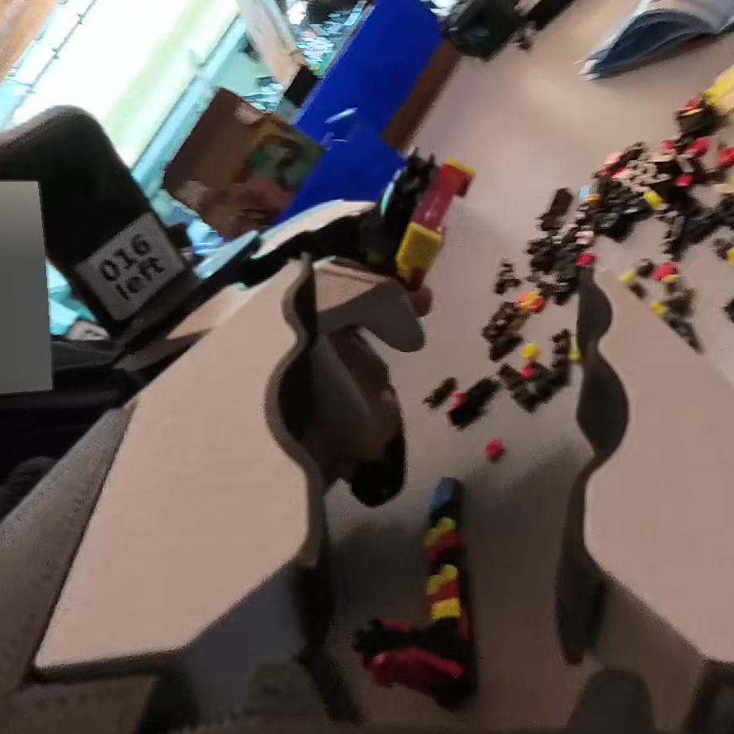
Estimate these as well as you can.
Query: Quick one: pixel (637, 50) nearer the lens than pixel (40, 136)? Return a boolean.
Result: False
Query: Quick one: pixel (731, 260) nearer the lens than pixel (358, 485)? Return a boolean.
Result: True
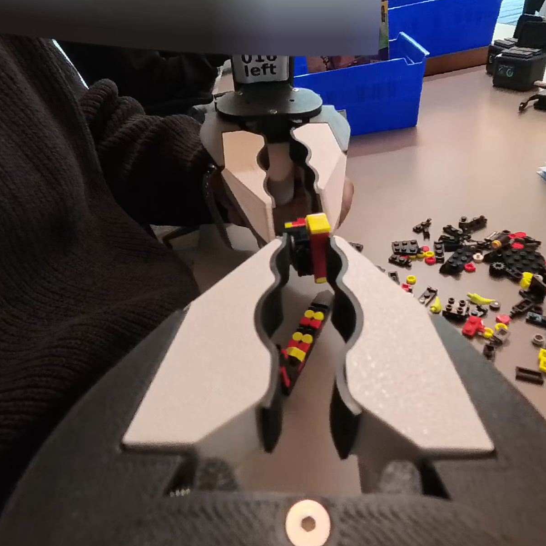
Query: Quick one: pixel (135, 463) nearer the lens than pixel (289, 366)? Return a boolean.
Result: True
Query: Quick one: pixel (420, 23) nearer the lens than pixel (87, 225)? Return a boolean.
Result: False
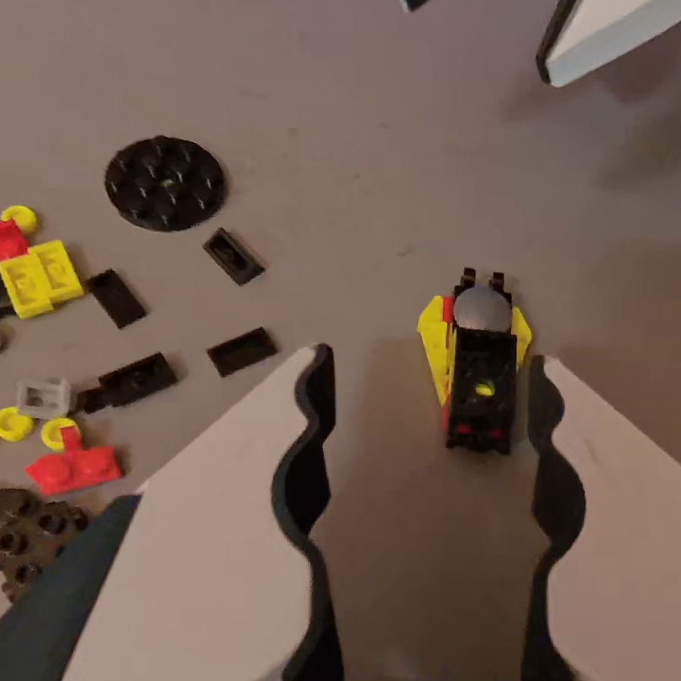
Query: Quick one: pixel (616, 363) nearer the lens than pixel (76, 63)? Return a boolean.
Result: True
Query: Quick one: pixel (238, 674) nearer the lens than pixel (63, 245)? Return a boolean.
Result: True
